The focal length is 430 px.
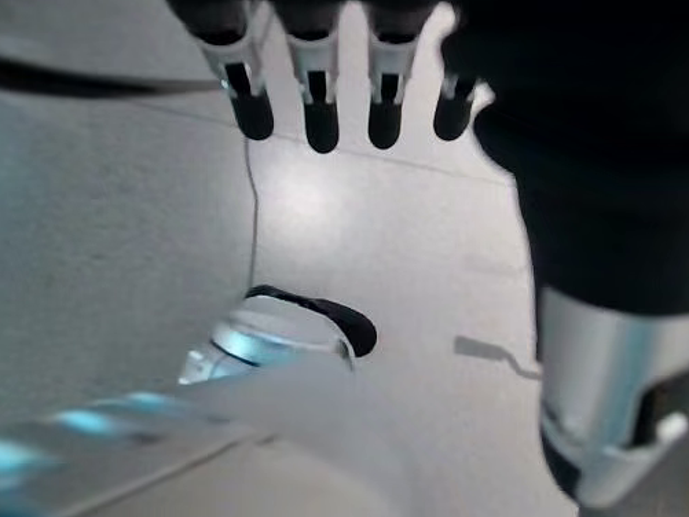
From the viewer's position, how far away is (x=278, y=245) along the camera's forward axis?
24.74 inches

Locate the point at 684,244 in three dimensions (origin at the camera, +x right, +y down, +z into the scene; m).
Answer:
(0.059, -0.003, 0.072)

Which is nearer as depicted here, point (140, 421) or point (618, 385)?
point (618, 385)

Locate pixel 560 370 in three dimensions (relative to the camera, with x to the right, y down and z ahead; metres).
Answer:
(0.053, 0.028, 0.102)

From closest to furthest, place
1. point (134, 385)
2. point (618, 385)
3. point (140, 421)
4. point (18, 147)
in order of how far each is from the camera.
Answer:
point (618, 385) < point (140, 421) < point (134, 385) < point (18, 147)

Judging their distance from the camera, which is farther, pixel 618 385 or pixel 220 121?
pixel 220 121

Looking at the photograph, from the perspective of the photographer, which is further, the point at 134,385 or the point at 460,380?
the point at 460,380

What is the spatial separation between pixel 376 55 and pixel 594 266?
0.10 metres

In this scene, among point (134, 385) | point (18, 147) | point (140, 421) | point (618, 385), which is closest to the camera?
point (618, 385)

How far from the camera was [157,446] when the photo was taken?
6.92 inches

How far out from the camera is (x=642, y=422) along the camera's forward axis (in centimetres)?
9.6

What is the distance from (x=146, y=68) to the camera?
65.9 centimetres

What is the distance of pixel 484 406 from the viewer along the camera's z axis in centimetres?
63.1

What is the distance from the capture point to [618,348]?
8.9 centimetres

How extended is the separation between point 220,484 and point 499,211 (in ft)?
2.05

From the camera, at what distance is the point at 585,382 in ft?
0.32

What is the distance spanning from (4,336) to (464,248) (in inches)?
25.36

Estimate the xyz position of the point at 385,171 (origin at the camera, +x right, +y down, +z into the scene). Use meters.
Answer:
(0.065, -0.135, 0.674)

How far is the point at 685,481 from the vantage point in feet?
2.16

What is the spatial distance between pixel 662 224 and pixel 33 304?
693 millimetres

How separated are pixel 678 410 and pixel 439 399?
1.840 ft

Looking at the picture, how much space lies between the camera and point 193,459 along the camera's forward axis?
17.4cm

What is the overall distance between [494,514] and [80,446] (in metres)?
0.62
